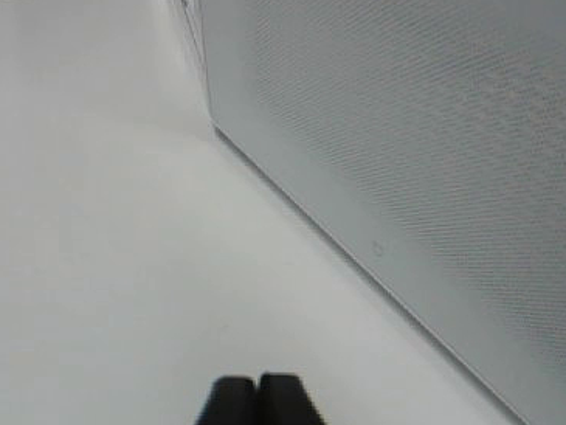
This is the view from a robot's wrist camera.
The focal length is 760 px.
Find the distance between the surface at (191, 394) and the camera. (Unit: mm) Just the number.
389
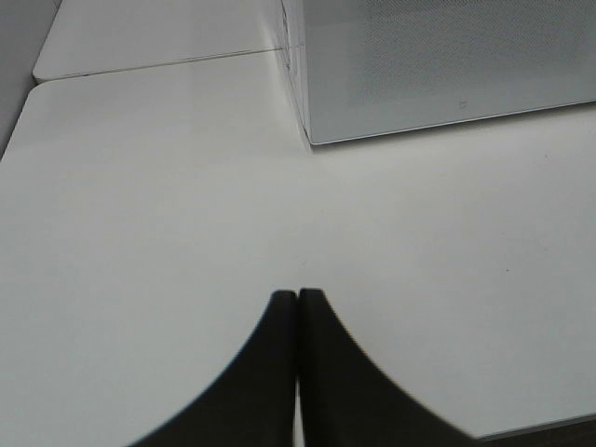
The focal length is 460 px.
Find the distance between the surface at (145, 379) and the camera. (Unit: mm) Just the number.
369
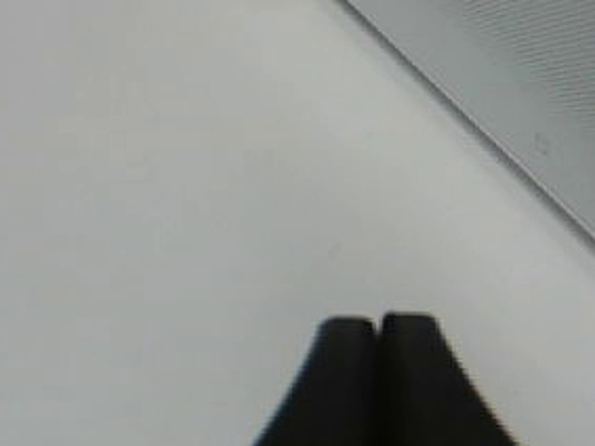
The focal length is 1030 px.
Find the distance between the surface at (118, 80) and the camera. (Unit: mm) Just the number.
487
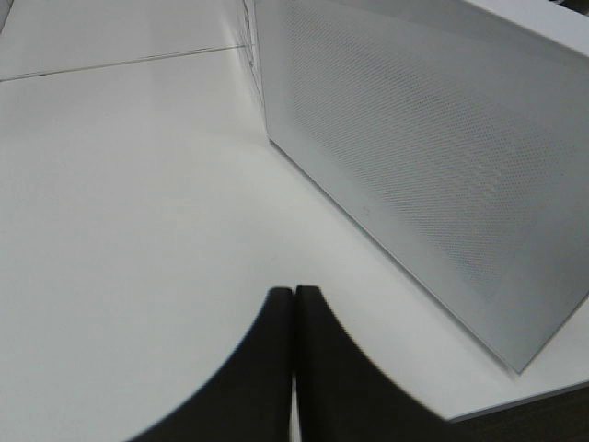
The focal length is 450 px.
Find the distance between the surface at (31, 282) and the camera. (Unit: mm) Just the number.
412
